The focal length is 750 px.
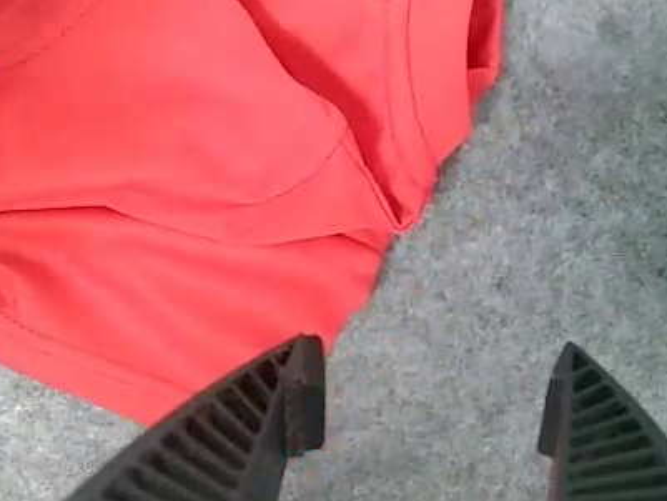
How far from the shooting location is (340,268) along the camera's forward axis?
0.247 meters

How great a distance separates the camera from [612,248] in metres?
0.253

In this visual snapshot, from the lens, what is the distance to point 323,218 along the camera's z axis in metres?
0.237

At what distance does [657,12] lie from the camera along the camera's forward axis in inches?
9.50

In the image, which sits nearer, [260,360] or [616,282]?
[260,360]

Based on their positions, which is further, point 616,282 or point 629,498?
point 616,282

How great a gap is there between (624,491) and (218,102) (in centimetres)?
17.0

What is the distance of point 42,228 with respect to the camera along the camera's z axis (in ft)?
0.800

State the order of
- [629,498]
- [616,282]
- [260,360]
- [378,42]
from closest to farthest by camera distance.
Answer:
[629,498] → [260,360] → [378,42] → [616,282]

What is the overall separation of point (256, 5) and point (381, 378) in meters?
0.129

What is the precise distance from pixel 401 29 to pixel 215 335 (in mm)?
115

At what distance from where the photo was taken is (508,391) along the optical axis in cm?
26.1

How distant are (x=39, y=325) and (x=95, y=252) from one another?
3.0 centimetres

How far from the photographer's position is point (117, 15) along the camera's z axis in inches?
9.21

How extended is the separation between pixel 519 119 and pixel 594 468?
169 millimetres

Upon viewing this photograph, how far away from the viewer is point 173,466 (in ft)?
0.323

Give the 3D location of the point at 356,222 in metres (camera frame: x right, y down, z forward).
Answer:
(0.007, -0.009, 0.238)

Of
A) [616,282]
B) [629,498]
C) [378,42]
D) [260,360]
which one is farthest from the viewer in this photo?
[616,282]

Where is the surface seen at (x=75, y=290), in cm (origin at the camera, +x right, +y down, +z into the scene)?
(-8.2, 1.3, 24.6)

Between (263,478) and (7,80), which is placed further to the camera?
(7,80)

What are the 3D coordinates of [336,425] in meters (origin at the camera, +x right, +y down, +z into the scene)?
(0.001, 0.061, 0.262)

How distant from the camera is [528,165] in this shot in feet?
0.817

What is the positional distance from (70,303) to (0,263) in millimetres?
25
